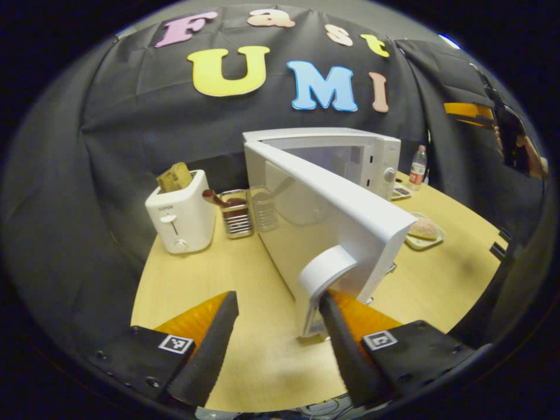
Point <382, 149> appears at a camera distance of 43.9 cm.
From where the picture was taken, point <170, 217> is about 35.0 cm away.
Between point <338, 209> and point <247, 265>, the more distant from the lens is point <247, 265>.
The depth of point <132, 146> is 51.3 cm.
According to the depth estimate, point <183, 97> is 51.5 cm from the camera.
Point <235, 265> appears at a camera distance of 40.0 cm.
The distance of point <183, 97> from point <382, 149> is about 72.0 cm.
